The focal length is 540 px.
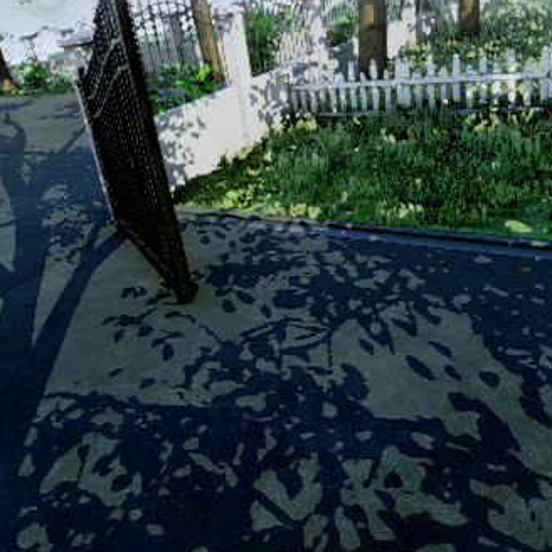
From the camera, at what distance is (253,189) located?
8.11 m

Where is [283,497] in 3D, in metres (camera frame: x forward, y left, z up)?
(3.31, -0.04, -1.25)

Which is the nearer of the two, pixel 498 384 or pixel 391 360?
pixel 498 384

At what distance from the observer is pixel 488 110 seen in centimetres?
913

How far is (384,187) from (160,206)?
10.9 ft

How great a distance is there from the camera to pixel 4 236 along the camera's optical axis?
25.6 feet

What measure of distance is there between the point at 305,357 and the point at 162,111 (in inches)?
238

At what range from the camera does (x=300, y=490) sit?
131 inches

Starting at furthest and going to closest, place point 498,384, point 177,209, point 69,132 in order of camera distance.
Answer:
1. point 69,132
2. point 177,209
3. point 498,384

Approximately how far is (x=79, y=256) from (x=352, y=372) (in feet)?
13.6

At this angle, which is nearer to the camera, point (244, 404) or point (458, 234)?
point (244, 404)

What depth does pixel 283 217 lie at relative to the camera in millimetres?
6855

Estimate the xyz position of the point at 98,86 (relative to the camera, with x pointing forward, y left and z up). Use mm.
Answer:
(5691, 1966, 2106)

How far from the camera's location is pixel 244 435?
377 centimetres

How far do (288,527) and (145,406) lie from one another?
1.51 meters

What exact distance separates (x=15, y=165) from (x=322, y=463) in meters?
10.9

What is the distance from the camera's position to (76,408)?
4252 mm

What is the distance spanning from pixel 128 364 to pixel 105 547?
1667 mm

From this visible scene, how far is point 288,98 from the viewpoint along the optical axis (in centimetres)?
1099

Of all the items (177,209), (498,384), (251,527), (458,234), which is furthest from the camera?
(177,209)

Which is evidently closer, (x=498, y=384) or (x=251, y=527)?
(x=251, y=527)

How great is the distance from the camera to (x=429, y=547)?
2.93m

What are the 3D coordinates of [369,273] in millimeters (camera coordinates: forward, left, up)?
(5399, -922, 55)
